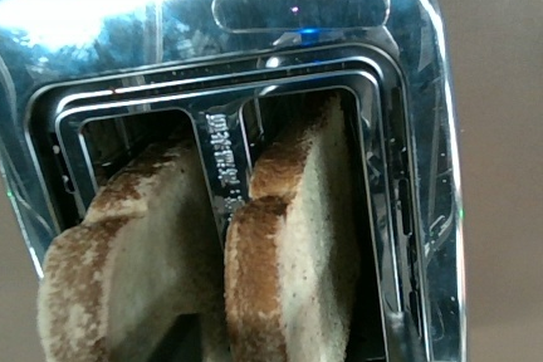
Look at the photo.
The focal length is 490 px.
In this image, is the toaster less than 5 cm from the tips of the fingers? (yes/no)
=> no
